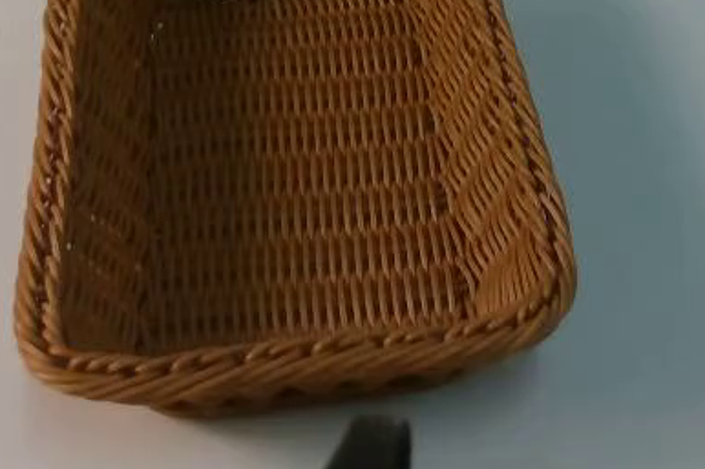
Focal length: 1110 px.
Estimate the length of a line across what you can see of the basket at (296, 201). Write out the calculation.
Actual size: about 19.7 cm
Edge pixels: (35, 148), (539, 128)
Apparent size = sqrt((539 - 35)^2 + (148 - 128)^2) = 504 px
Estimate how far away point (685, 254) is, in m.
0.49
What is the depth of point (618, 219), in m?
0.50
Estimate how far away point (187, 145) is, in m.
0.52
